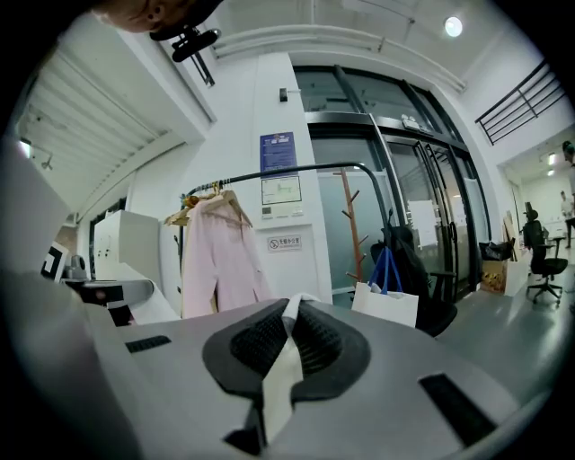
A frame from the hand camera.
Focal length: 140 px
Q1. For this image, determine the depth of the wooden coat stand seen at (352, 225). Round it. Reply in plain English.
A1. The distance between the camera and the wooden coat stand seen at (352, 225) comes out to 0.84 m.

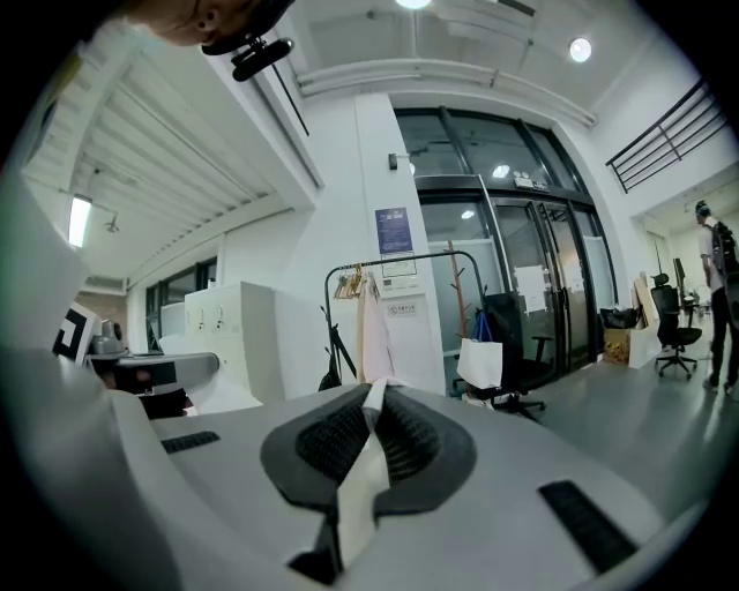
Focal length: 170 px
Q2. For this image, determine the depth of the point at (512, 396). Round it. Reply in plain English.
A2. The distance between the camera and the point at (512, 396) comes out to 1.49 m.

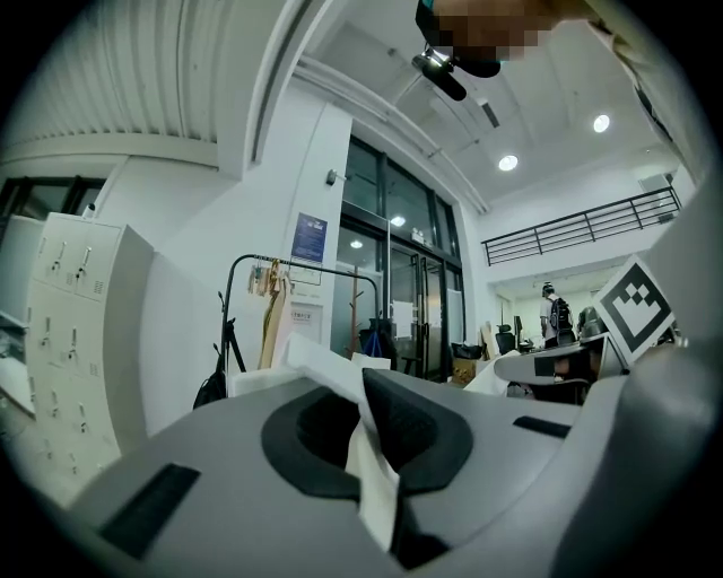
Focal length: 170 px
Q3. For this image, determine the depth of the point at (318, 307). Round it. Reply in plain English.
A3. The distance between the camera and the point at (318, 307) comes out to 1.54 m.

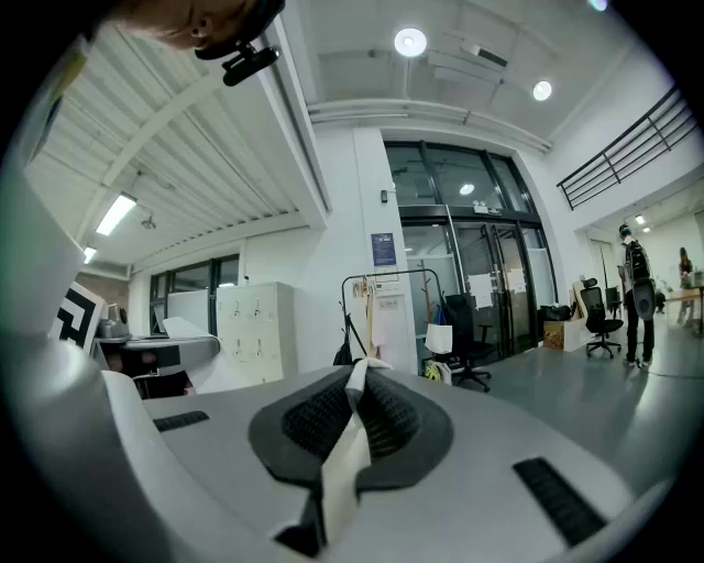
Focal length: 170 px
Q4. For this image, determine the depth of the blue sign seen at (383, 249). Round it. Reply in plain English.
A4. The distance between the camera and the blue sign seen at (383, 249) comes out to 2.20 m.

